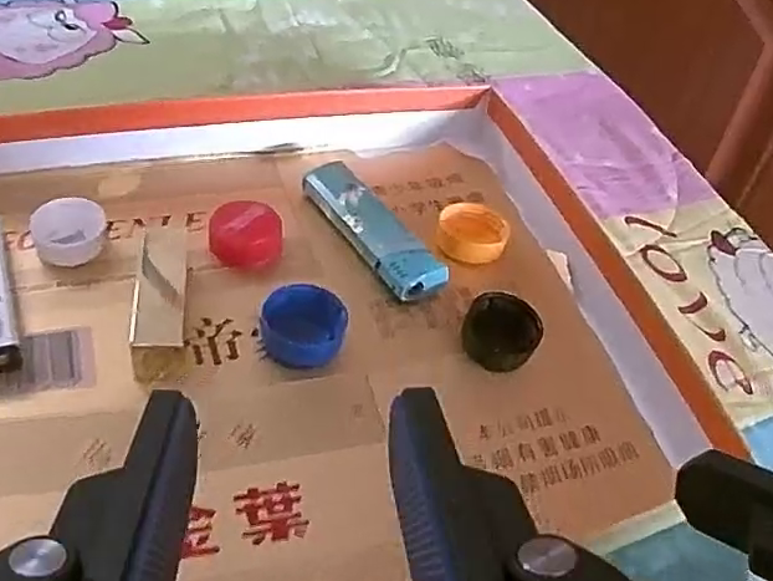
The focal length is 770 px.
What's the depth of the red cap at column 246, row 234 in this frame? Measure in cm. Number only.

30

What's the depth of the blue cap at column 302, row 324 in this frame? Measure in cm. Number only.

27

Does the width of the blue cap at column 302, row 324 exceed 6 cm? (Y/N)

N

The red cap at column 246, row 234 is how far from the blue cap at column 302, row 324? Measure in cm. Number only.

5

